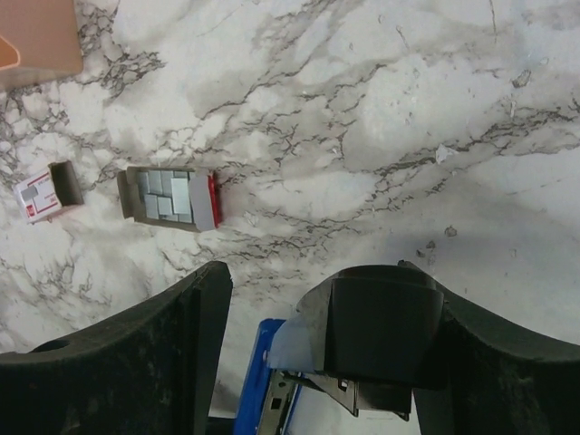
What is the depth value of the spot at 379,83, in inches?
7.4 in
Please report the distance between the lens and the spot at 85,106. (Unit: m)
0.319 m
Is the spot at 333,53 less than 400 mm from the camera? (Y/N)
Y
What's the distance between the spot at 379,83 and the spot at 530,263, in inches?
4.3 in
